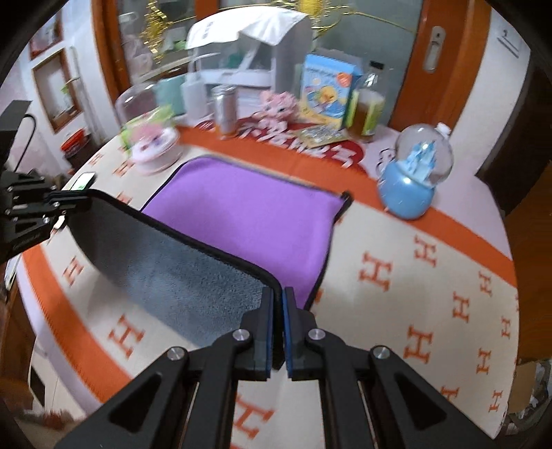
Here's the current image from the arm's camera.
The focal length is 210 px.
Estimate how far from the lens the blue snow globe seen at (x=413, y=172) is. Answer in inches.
Approx. 10 inches

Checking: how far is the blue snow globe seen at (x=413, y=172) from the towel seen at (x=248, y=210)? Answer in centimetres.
Approx. 25 centimetres

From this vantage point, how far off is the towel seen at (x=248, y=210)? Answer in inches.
Approx. 12 inches

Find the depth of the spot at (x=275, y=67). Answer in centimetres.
Approx. 38 centimetres

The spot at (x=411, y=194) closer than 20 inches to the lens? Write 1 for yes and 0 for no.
1

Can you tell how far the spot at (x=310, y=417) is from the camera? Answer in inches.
Approx. 6 inches

